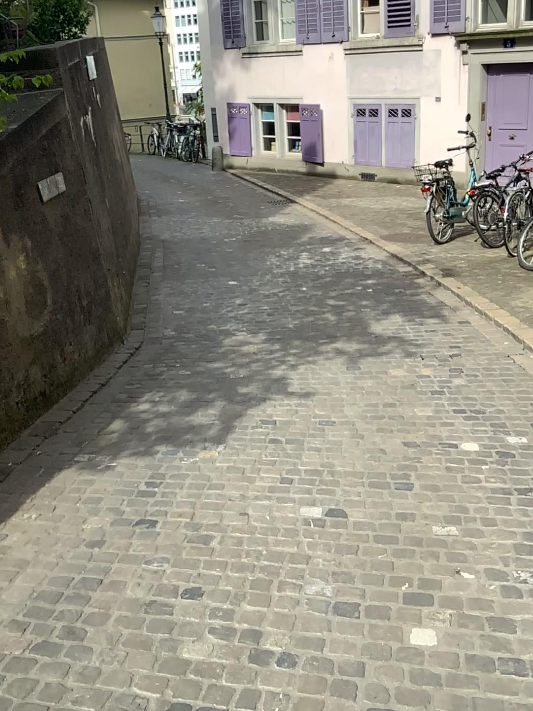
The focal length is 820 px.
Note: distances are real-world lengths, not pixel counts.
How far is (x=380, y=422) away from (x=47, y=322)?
6.71ft

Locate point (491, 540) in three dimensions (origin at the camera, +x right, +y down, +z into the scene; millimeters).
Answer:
(874, 720, 3176)

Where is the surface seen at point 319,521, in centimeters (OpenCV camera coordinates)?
(22, 68, 336)

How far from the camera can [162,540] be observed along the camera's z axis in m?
3.19

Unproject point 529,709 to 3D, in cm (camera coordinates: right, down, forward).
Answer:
(72, 97, 225)

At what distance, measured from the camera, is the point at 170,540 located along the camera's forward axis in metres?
3.19

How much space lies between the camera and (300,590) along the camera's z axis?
2842mm

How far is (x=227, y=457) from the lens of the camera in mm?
4036

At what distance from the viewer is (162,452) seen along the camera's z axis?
13.4 ft

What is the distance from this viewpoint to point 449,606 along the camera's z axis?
2.74 metres

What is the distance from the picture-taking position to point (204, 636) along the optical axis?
257cm

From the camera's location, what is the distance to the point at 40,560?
9.99ft

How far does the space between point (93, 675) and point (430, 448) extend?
2.21m

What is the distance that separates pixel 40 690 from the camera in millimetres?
2306
